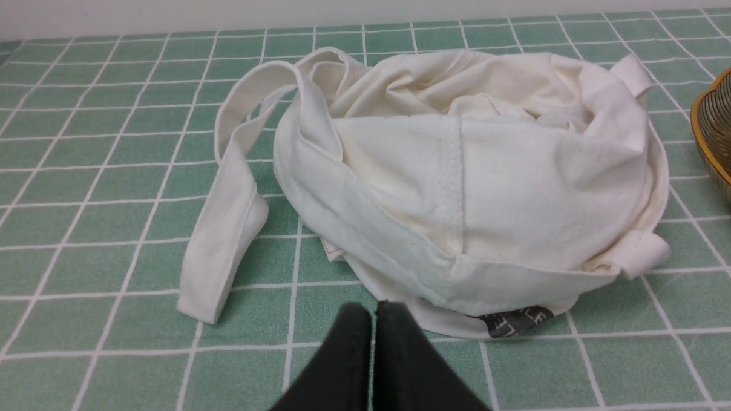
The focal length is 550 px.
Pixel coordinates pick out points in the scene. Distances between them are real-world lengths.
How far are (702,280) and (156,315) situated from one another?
11.59 inches

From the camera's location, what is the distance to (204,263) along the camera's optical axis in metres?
0.28

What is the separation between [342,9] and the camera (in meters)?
0.52

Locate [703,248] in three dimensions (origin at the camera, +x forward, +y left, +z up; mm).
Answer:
(318, -195, -25)

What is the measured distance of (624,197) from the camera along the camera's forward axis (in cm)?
25.4

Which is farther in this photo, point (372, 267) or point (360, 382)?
point (372, 267)

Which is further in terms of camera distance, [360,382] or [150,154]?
[150,154]

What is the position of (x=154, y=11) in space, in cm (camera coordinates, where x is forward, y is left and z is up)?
(51.4, 19.8, 18.2)

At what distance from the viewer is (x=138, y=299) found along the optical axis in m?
0.29

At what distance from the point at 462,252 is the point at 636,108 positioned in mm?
114

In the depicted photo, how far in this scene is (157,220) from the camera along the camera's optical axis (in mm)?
340

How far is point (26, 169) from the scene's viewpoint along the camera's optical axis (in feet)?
1.24

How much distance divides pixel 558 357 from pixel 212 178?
0.24 meters

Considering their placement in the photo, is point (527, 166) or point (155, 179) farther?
point (155, 179)

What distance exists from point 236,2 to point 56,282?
31.7cm

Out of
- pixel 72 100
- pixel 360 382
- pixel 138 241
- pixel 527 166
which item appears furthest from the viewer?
pixel 72 100

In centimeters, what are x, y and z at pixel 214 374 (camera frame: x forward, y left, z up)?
(26.1, 7.2, -8.1)

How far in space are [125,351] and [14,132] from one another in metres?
0.24

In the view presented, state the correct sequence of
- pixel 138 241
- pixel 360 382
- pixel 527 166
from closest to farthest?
pixel 360 382 < pixel 527 166 < pixel 138 241

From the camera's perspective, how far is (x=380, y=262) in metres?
0.27

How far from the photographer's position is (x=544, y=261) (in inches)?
9.67

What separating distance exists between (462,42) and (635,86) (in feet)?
0.72

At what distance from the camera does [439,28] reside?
525 millimetres
